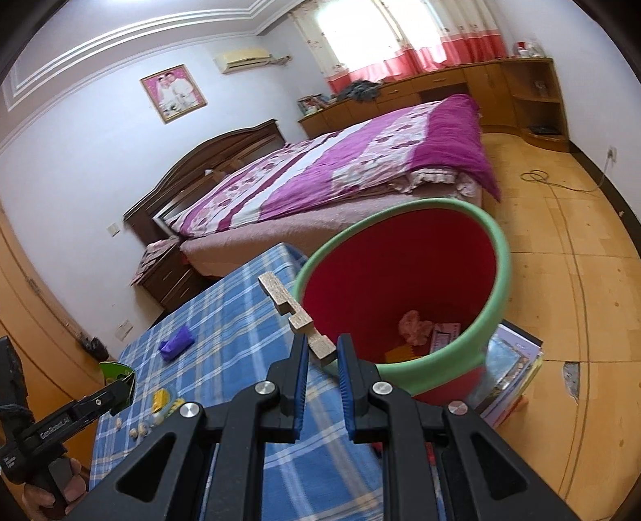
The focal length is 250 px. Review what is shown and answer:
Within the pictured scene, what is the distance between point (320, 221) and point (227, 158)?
2.047 metres

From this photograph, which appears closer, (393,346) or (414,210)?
(414,210)

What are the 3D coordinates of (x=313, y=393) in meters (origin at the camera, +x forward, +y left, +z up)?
(0.208, 0.007, -0.123)

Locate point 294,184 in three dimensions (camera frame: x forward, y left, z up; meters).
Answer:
(1.031, 0.110, 0.324)

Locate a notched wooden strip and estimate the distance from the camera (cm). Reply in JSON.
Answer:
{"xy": [295, 316], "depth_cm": 13.6}

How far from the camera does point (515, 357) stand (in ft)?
0.983

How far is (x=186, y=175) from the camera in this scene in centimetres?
201.8

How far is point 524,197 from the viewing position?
3.418 ft

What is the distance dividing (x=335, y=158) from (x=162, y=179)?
1.615 metres

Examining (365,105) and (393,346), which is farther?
(365,105)

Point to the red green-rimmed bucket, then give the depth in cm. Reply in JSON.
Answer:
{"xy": [499, 280], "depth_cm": 17.0}

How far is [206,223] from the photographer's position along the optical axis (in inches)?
63.35

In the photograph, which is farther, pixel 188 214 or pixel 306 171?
pixel 188 214

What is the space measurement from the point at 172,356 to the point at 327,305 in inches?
11.45

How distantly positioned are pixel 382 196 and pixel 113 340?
87.15 inches

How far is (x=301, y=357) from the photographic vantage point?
0.096 m

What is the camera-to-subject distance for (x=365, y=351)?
0.401 metres

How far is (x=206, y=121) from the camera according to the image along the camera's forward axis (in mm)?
2168

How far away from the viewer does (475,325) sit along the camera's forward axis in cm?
16.0
